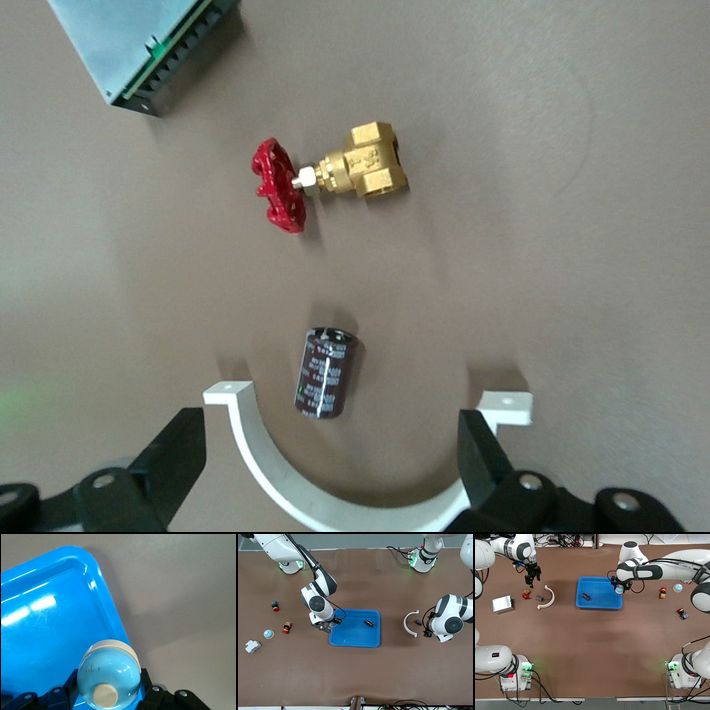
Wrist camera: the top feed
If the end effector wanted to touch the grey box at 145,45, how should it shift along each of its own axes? 11.1 cm to the left, then 18.2 cm up, then 9.4 cm forward
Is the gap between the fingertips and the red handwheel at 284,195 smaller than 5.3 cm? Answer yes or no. no
